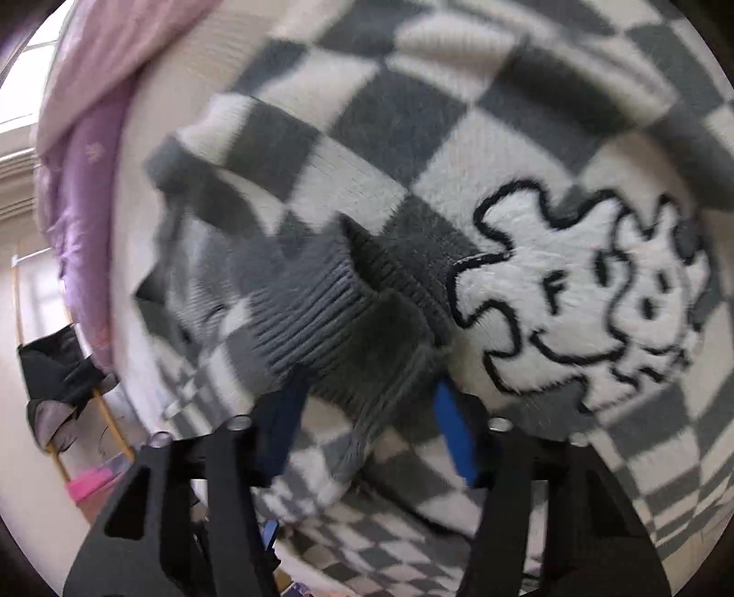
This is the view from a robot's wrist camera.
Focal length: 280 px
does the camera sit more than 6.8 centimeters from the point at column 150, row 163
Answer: yes
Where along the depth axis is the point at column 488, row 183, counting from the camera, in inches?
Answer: ~5 inches
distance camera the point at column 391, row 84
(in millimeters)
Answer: ~122 millimeters
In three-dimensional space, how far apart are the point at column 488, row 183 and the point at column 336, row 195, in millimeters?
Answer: ~85 millimeters
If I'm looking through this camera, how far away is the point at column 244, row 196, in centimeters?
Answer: ~19 centimeters
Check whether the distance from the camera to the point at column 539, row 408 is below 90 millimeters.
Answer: no
